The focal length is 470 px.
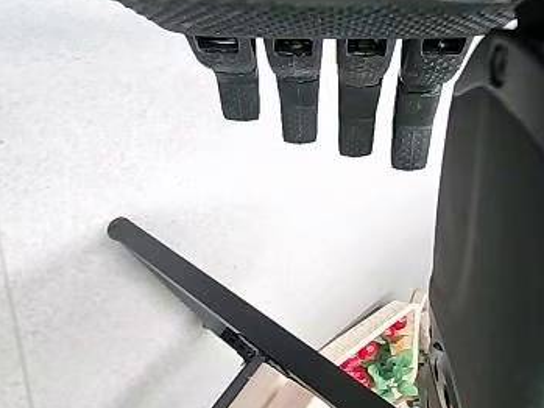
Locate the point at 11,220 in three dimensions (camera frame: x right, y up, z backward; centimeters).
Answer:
(-27.5, -1.6, -54.4)

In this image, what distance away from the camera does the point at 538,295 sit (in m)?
0.059

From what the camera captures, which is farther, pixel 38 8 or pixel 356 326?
pixel 356 326

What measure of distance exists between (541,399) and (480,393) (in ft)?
0.050

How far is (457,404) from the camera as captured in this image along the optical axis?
0.086 m

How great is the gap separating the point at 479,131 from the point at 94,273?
630 millimetres

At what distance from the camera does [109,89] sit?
56.2cm

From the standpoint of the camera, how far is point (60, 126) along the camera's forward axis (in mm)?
541

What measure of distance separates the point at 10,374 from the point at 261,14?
658mm

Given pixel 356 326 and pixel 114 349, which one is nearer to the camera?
pixel 114 349

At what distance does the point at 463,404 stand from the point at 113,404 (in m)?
0.748

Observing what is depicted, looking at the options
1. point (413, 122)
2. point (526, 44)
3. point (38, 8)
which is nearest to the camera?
point (526, 44)

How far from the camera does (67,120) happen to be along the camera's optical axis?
543 mm

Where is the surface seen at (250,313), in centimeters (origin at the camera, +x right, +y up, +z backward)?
(-2.0, -11.2, -49.7)

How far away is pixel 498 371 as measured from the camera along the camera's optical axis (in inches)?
2.77

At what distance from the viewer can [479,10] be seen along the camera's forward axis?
60mm

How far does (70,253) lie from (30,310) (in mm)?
77

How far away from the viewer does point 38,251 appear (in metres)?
0.577

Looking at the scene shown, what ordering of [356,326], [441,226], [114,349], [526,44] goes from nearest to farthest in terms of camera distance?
[526,44] < [441,226] < [114,349] < [356,326]

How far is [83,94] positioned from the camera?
545 millimetres

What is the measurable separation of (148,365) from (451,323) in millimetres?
742

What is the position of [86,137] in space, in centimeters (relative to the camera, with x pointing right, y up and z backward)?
(-20.8, 7.7, -56.5)

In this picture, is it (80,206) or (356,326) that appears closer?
(80,206)
